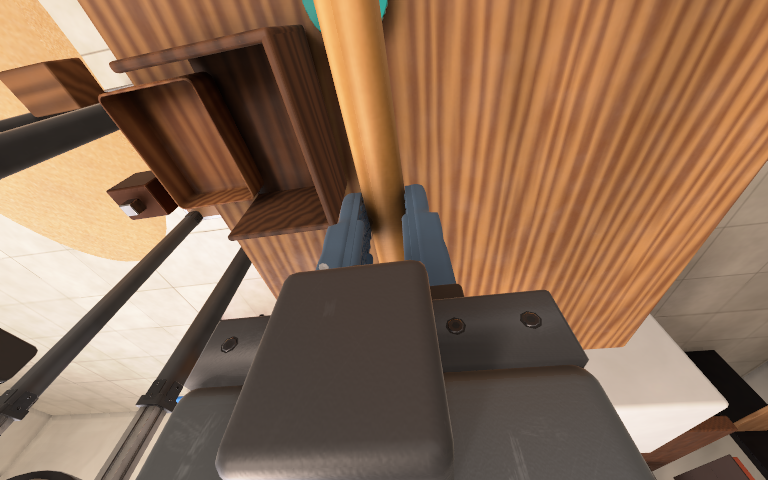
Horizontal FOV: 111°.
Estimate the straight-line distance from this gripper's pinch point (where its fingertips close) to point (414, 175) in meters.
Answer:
0.317

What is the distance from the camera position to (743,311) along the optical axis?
1.941 m

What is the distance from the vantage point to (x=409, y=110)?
392mm

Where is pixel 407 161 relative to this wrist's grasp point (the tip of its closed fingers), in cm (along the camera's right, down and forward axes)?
(3.7, -11.1, 28.4)

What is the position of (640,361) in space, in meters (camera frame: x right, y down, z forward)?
(0.988, 0.468, 1.037)

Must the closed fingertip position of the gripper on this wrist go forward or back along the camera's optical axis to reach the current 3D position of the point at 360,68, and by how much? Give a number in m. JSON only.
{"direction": "back", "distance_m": 0.054}

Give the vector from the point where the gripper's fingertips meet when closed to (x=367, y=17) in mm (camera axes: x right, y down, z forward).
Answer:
(-8, -61, -62)

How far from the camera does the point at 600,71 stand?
1.174ft

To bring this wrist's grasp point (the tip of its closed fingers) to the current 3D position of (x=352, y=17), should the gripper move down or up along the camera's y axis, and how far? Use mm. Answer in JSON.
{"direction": "up", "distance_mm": 60}

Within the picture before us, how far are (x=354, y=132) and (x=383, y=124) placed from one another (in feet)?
0.044

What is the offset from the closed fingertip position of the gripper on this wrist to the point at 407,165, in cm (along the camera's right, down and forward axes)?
(3.7, -10.5, 28.8)

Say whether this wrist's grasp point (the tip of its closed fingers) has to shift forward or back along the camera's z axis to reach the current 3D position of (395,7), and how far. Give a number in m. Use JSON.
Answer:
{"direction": "forward", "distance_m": 0.162}

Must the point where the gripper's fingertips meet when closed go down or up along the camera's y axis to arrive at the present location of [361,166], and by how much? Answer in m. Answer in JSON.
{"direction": "up", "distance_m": 0.018}

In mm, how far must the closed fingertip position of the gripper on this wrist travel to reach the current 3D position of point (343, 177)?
304

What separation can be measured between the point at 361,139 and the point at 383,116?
14mm

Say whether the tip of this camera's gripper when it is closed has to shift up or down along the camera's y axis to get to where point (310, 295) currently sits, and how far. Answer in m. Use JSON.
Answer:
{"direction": "down", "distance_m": 0.029}

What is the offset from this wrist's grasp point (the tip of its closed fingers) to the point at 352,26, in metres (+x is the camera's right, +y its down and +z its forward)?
(-0.013, -0.058, -0.062)

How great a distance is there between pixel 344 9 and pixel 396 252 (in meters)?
0.115

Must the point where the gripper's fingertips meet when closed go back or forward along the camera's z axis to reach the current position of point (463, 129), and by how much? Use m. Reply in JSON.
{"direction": "forward", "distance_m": 0.251}

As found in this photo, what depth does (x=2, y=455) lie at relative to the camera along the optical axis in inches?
122.27
